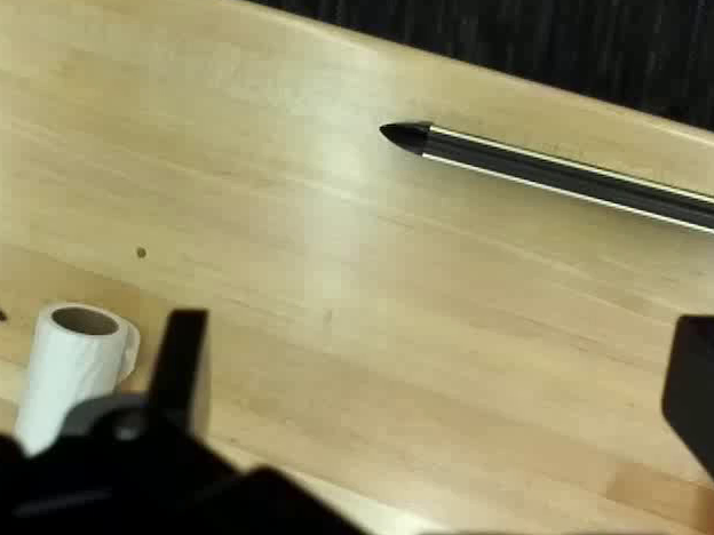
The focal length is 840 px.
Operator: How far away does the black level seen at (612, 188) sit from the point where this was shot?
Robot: 442 mm
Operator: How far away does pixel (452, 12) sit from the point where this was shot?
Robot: 1380 mm
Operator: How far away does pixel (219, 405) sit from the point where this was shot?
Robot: 530 mm
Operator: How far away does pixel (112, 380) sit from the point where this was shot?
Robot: 513 mm
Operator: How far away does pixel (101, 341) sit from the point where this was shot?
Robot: 493 mm
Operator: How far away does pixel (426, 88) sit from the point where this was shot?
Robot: 473 mm
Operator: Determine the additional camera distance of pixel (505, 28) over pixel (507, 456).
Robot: 869 mm
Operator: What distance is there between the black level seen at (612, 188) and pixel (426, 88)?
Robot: 114 mm
